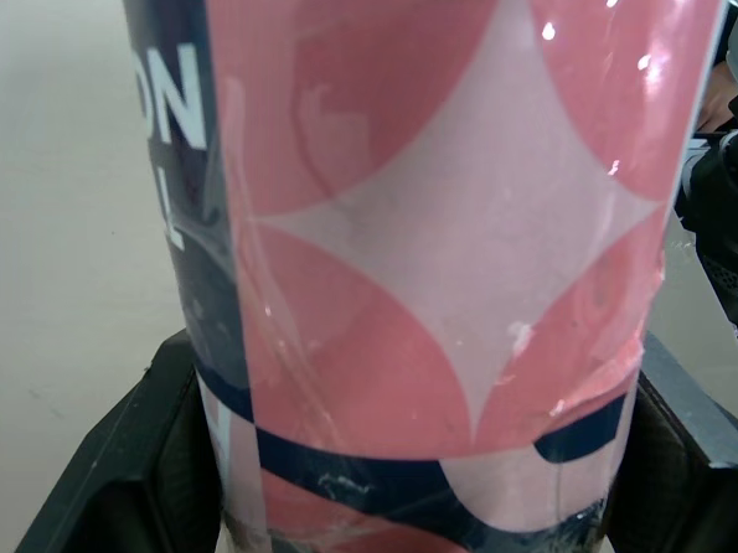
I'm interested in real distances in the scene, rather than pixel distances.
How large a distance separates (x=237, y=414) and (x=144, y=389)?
0.02 meters

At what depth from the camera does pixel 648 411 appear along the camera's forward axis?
0.06 metres

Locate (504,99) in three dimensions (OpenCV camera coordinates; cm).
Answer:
(1.3, -1.8, 4.9)

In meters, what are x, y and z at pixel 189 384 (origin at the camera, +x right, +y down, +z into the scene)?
(-0.024, 0.015, 0.066)

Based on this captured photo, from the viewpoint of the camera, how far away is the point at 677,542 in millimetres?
60

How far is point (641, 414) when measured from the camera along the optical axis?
6.4 cm

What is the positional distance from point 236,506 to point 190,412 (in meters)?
0.01

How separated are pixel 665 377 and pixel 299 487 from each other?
5.0 cm

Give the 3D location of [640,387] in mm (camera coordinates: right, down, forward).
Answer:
(36, 15, 65)

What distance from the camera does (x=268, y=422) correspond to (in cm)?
5.7

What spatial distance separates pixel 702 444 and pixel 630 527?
0.65 inches

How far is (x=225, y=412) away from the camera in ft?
0.19

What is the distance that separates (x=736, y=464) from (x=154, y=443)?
6.9cm

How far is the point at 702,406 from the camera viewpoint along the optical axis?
2.46 inches

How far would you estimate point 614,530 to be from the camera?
6.9 cm

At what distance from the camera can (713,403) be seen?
0.207 ft

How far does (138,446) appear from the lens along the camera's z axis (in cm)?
5.9
